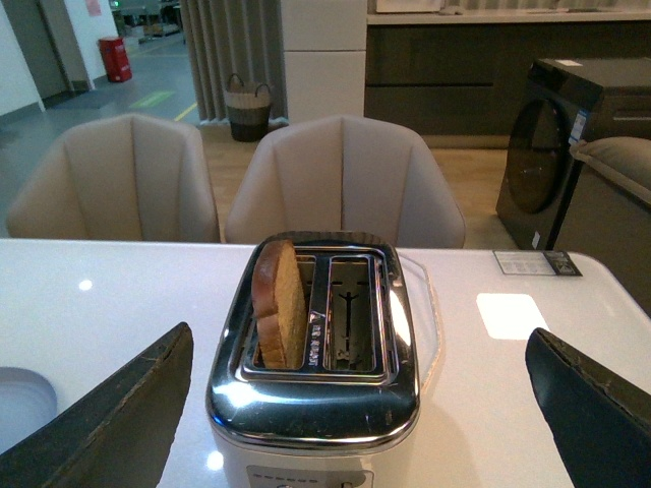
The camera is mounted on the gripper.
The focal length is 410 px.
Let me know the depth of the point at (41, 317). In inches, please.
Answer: 24.2 inches
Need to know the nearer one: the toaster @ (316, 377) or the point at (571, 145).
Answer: The toaster @ (316, 377)
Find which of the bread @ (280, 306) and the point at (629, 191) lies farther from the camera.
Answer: The point at (629, 191)
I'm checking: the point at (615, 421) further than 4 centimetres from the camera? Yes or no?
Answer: Yes
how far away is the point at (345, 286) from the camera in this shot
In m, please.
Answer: 0.423 metres
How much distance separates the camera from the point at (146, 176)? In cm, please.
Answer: 95.9 centimetres
